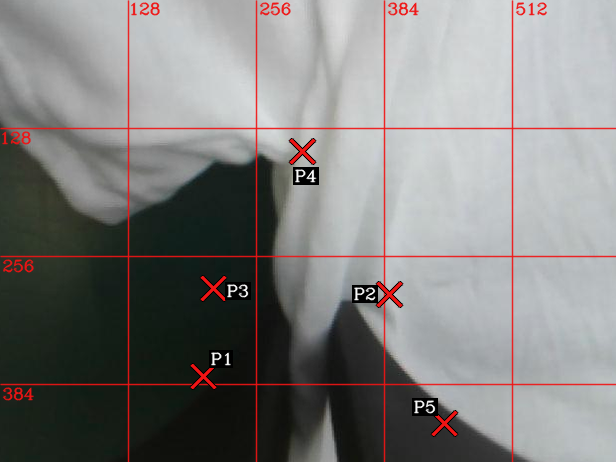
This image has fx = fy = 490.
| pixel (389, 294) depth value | 4.9 inches. |
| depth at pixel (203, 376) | 4.8 inches. |
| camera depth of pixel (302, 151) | 4.3 inches. |
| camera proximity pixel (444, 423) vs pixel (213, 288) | Pixel (444, 423). |
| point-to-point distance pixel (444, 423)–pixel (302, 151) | 2.5 inches. |
